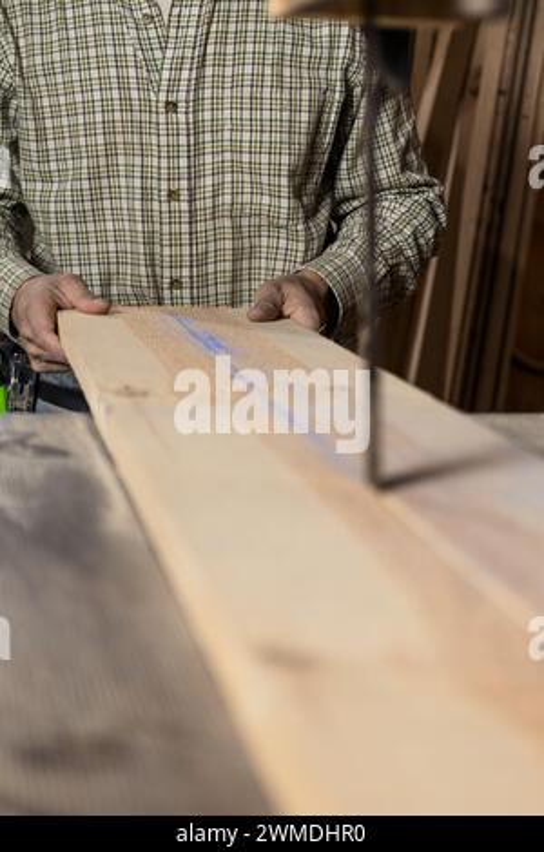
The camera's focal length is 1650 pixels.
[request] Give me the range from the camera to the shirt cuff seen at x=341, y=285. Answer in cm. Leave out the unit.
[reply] 195.9
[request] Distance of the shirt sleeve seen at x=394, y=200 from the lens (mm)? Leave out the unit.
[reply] 2083
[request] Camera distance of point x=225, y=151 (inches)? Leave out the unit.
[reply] 78.7
